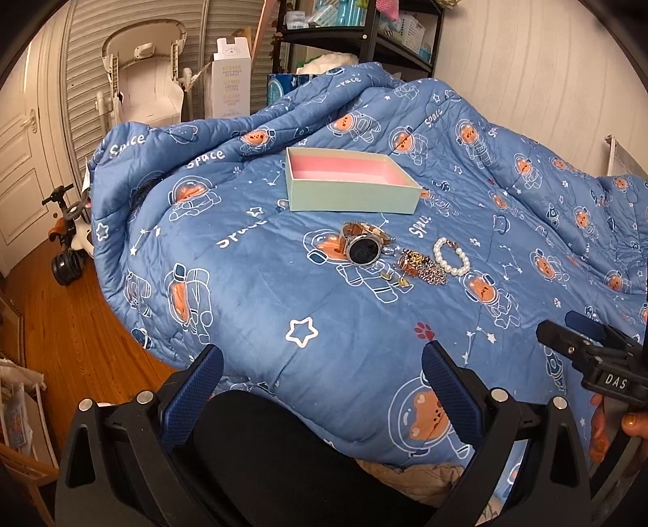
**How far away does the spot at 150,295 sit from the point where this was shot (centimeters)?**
26.8 cm

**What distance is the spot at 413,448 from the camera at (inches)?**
5.7 in

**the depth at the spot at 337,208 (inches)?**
13.7 in

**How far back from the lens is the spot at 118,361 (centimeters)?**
64.4 cm

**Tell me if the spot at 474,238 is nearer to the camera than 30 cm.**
nope

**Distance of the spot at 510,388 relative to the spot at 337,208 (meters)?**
0.317 m

